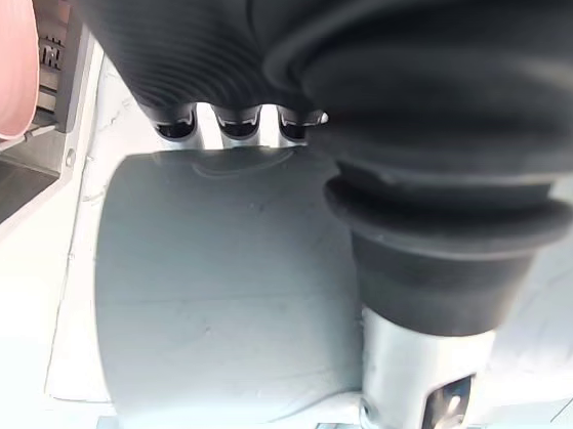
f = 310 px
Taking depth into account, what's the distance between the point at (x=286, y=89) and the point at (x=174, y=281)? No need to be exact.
approximately 2 in
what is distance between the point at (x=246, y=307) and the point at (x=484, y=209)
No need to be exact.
approximately 2 in
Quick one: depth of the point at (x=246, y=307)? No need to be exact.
approximately 3 in
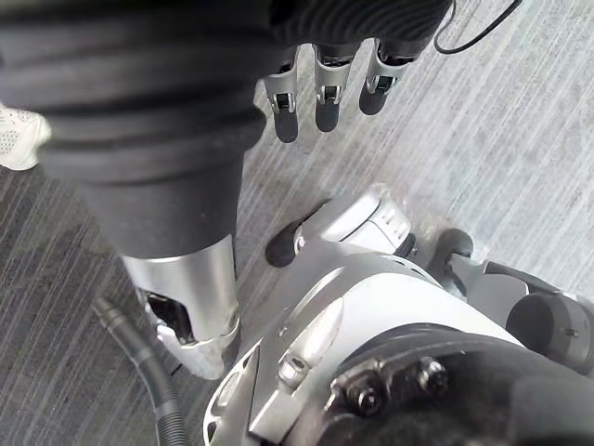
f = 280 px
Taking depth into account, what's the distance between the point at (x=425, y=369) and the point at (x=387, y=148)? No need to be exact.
approximately 23 in
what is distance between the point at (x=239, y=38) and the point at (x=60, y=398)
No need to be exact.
approximately 37 in
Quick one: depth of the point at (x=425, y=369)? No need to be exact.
approximately 3 in
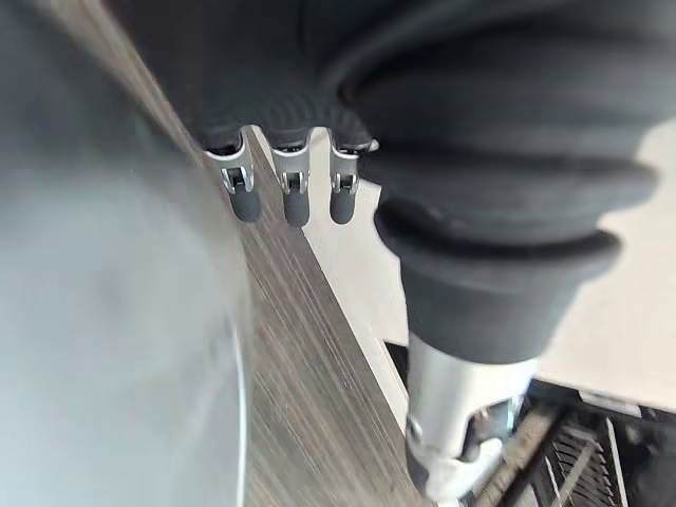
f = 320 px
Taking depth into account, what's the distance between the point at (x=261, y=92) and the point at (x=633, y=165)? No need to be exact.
approximately 3 in
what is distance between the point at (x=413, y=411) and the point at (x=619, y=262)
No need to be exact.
approximately 12 in
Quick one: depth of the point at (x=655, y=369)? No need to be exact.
approximately 13 in
